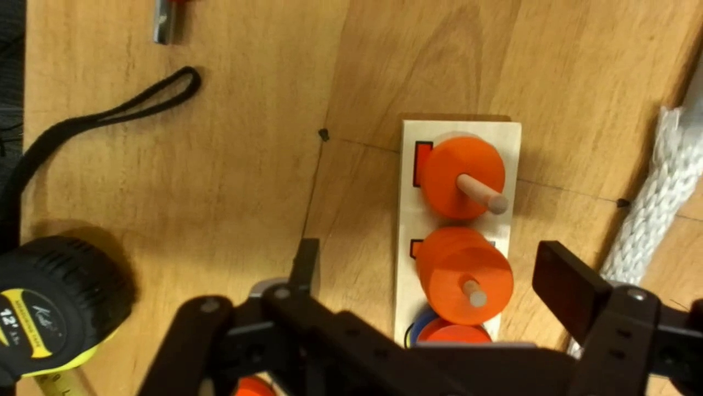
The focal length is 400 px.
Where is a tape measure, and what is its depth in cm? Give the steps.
Pixel: (51, 302)
Endpoints: (67, 237), (67, 369)
Size in the image = 369 - 237 = 132 px
Actual size ≈ 6.1 cm
Depth = focal length · actual size / size in the image = 400 · 6.1 / 132 = 18.5 cm
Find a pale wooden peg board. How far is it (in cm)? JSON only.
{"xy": [408, 285], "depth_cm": 20.5}
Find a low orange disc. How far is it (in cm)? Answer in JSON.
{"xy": [455, 171], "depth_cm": 17.7}
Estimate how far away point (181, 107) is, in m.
0.192
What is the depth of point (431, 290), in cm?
16.7
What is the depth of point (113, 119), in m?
0.191
